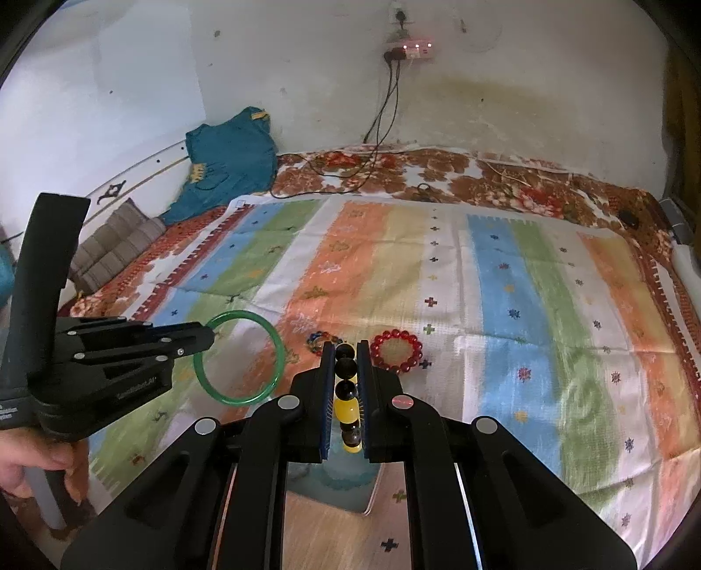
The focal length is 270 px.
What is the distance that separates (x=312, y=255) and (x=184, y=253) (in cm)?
38.4

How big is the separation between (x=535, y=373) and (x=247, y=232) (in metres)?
0.691

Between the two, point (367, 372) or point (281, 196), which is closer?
point (367, 372)

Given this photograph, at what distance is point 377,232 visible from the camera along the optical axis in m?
0.590

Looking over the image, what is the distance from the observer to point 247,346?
385 mm

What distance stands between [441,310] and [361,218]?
336mm

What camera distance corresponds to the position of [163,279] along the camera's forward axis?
0.552 metres

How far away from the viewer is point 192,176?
879 millimetres

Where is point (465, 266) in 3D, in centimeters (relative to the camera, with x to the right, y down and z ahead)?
(21.7, -3.8, 47.6)

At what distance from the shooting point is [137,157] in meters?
0.743

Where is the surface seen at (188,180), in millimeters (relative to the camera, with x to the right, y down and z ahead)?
(-646, -426, 880)

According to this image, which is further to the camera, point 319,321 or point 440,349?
point 319,321

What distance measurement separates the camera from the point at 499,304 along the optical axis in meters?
0.397

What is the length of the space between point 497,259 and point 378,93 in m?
0.738

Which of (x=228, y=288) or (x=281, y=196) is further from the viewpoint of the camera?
(x=281, y=196)

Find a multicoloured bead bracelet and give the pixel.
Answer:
(319, 340)

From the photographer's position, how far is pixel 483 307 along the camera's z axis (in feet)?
1.296

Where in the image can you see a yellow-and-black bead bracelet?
(345, 405)

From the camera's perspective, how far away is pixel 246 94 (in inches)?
35.99

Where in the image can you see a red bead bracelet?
(396,358)
